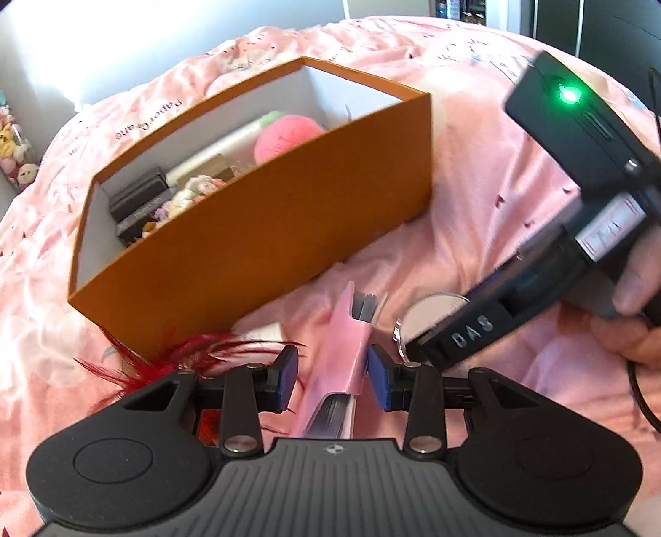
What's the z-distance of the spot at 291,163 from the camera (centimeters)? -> 18.7 centimeters
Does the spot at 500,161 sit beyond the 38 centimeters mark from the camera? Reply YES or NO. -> NO
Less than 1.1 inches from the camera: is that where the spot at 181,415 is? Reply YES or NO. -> NO
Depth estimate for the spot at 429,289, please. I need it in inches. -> 9.5 inches
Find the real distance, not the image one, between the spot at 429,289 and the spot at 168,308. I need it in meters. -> 0.200 meters
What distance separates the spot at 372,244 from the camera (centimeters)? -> 27.8 centimeters
